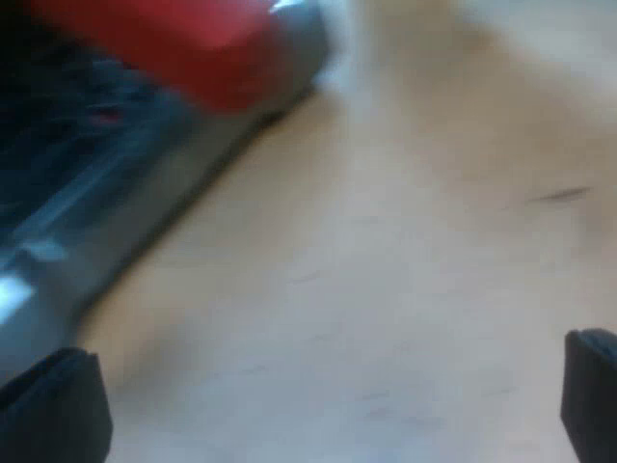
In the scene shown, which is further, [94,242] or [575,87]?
[575,87]

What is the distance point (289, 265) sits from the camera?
288mm

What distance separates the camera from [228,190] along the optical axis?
311 mm

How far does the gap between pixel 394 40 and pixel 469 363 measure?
0.749 feet

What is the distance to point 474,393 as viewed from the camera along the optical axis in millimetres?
258

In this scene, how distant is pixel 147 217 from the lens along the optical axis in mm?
252

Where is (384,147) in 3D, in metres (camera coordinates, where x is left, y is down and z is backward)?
(-0.039, -0.057, -0.337)

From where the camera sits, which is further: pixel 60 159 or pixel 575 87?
pixel 575 87

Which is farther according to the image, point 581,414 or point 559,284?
point 559,284

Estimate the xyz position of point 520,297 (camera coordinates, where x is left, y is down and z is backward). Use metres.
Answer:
(-0.099, 0.025, -0.287)

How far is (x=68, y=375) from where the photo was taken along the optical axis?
10.7cm

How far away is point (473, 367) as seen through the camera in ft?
0.869

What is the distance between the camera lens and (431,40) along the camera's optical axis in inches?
15.57

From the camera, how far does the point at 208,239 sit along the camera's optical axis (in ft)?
0.963

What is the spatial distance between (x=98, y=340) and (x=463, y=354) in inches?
6.45

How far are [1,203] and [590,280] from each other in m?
0.271

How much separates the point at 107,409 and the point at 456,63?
13.03 inches
